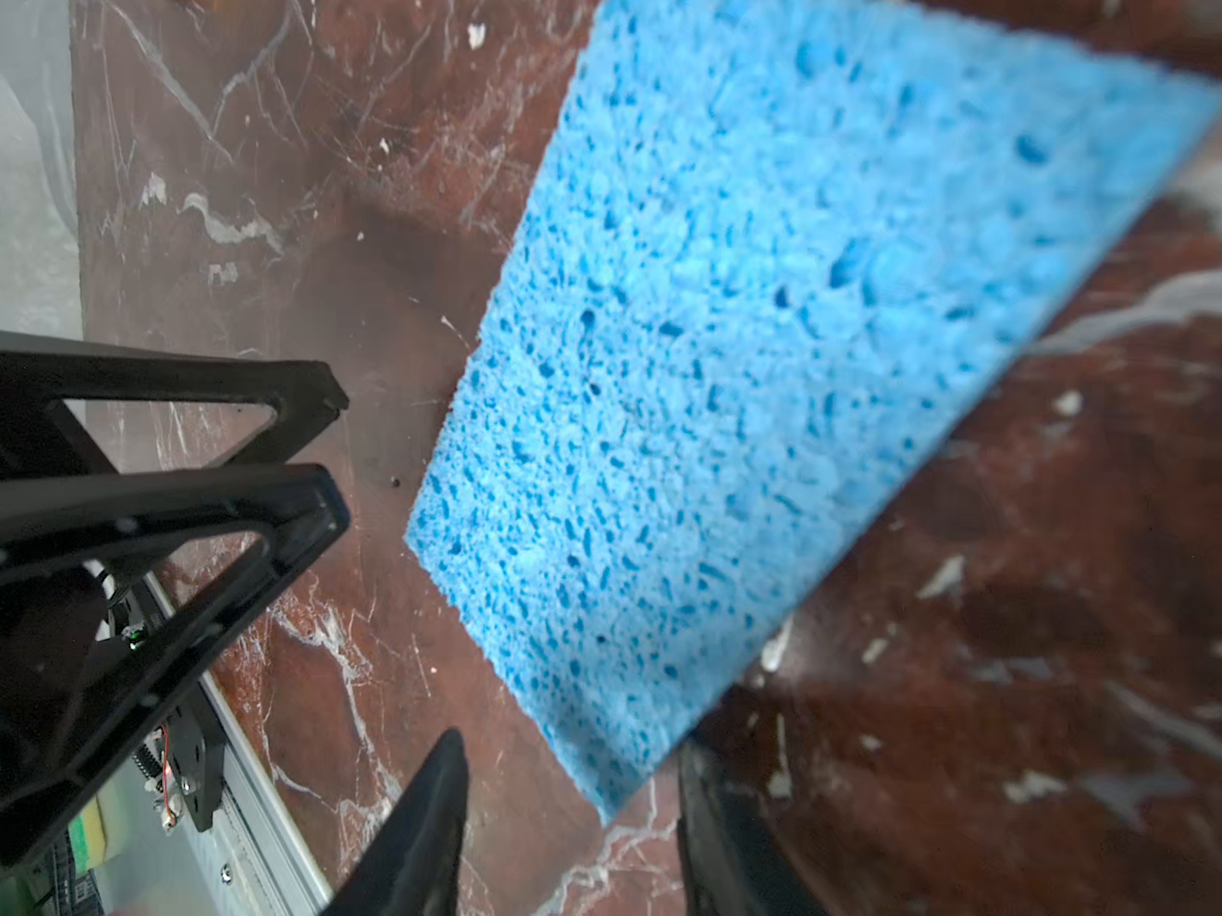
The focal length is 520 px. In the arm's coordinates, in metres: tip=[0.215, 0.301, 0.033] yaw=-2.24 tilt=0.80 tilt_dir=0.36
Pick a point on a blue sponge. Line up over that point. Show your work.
Blue sponge: at (834, 186)
Going straight down, the gripper lands at: (584, 734)
Offset right in the picture ≈ 0.040 m
Offset up in the picture ≈ 0.084 m
Picture right, in the arm's axes = (cos(yaw), sin(yaw)) = (cos(-2.24), sin(-2.24)) = (-0.620, -0.784)
Picture up, in the arm's axes = (-sin(yaw), cos(yaw)) = (0.784, -0.620)
Move = offset right × picture right + offset up × picture up = 0.040 × (-0.620, -0.784) + 0.084 × (0.784, -0.620) = (0.041, -0.083) m
Goal = tip + move = (0.215, 0.301) + (0.041, -0.083) = (0.256, 0.218) m
Distance to move = √(0.041² + (-0.083)²) = 0.093 m
Lined up before moving (within 0.02 m)? 0.093 ≥ 0.02, so no
